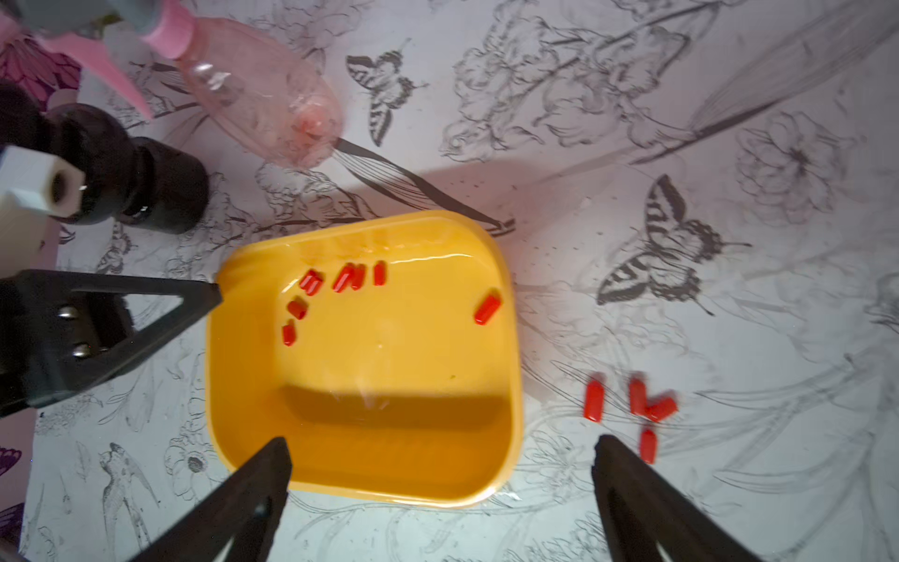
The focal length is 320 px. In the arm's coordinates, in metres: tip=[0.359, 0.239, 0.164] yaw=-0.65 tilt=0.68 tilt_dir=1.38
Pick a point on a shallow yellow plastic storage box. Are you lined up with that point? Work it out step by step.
Shallow yellow plastic storage box: pixel (388, 396)
Spot straight below the gripper: (511, 376)
Gap right in the image ≈ -0.102 m
Gap up in the image ≈ -0.022 m
Image right, in the arm's axes = (cos(yaw), sin(yaw)) = (cos(-0.65), sin(-0.65)) = (0.796, -0.605)
Image up, in the arm's axes = (-sin(yaw), cos(yaw)) = (0.605, 0.796)
Move = gap right × image right + gap up × image up = -0.102 × (0.796, -0.605) + (-0.022) × (0.605, 0.796) = (-0.095, 0.044) m
New position = tip + move = (0.359, 0.239) + (-0.095, 0.044) = (0.264, 0.283) m
Distance to move = √((-0.095)² + 0.044²) = 0.105 m
Lined up (within 0.02 m)? 0.105 ≥ 0.02, so no
